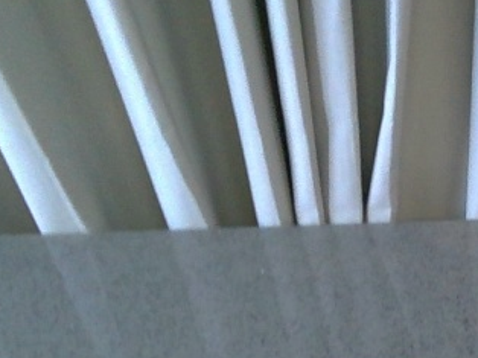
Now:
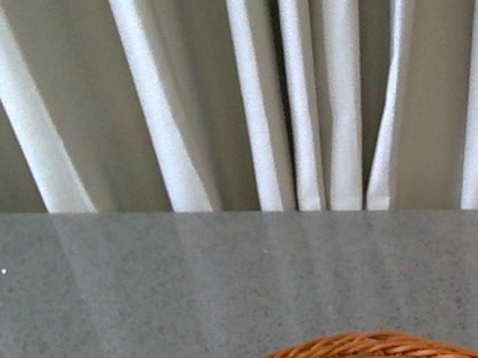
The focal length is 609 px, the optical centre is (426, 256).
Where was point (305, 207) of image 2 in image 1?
[303, 222]
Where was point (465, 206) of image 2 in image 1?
[470, 216]
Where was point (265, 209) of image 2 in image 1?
[262, 224]
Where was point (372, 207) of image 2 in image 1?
[373, 220]
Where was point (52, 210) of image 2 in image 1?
[43, 231]
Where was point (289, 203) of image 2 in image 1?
[287, 217]
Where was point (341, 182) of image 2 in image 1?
[340, 193]
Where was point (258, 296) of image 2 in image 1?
[254, 321]
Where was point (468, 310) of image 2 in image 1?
[476, 331]
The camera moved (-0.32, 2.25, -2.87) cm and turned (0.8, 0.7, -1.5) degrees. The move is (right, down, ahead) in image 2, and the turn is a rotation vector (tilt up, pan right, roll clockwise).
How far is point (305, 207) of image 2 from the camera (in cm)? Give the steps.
Same point in image 1: (303, 222)
Lens distortion: small
Without the rotation = (303, 222) rotated by (-0.8, -0.7, 1.5) degrees = (296, 227)
Parallax in y = 227 - 207 = 20 px
Pixels from centre = 227 - 256 = -29 px
Depth = (focal length × move down - pixels from centre × move ahead) / parallax = (609 × 2.25 - (-29) × (-2.87)) / 20 = (1370.25 - 83.23) / 20 = 1287.02 / 20 = 64.4 cm
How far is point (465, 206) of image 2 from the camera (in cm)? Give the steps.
Same point in image 1: (470, 216)
Lens distortion: small
Without the rotation = (470, 216) rotated by (-0.8, -0.7, 1.5) degrees = (463, 226)
Parallax in y = 226 - 206 = 20 px
Pixels from centre = 226 - 256 = -30 px
Depth = (focal length × move down - pixels from centre × move ahead) / parallax = (609 × 2.25 - (-30) × (-2.87)) / 20 = (1370.25 - 86.1) / 20 = 1284.15 / 20 = 64.2 cm
